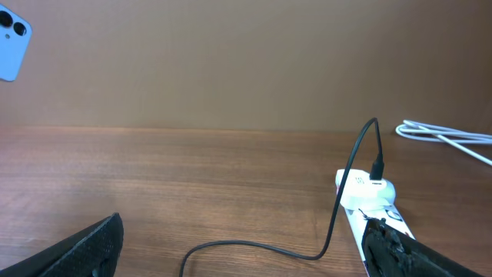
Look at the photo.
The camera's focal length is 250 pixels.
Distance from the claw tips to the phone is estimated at 307 mm.
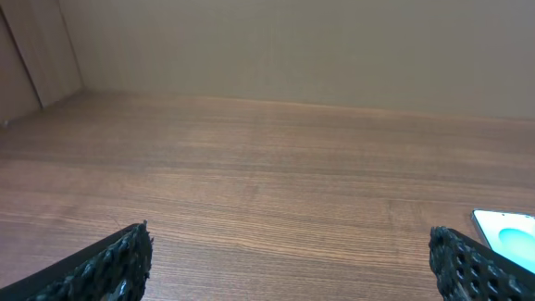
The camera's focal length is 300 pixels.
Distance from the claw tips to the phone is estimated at 333 mm.
